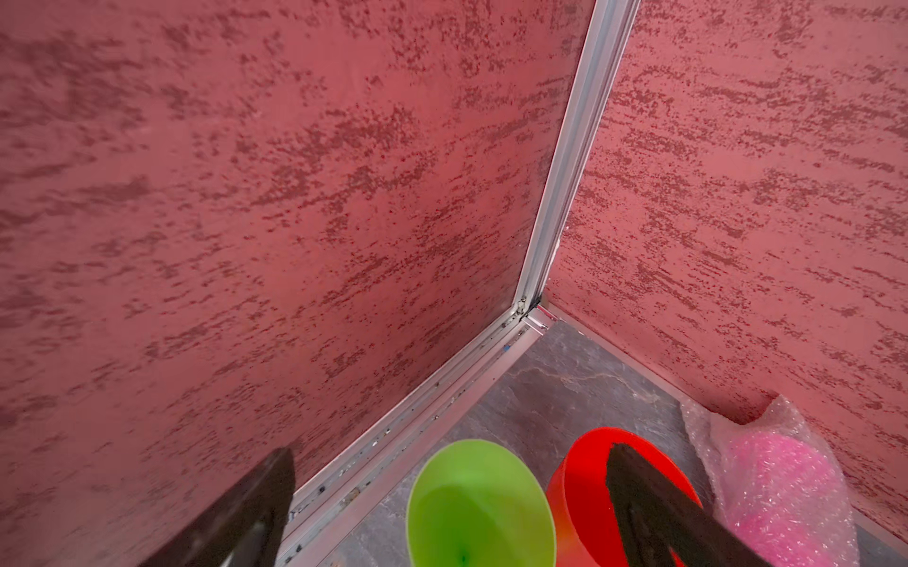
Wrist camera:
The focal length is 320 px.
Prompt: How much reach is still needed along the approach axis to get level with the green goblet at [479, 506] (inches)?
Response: 3.1 inches

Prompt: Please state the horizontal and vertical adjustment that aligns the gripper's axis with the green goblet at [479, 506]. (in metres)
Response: 0.022 metres to the right and 0.162 metres down

